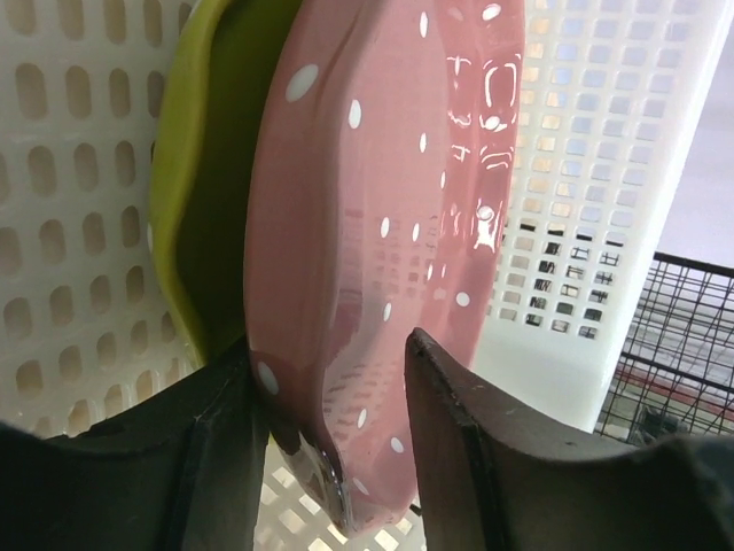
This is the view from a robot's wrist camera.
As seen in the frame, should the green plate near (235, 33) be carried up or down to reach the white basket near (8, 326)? down
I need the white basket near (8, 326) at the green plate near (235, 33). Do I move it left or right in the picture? right
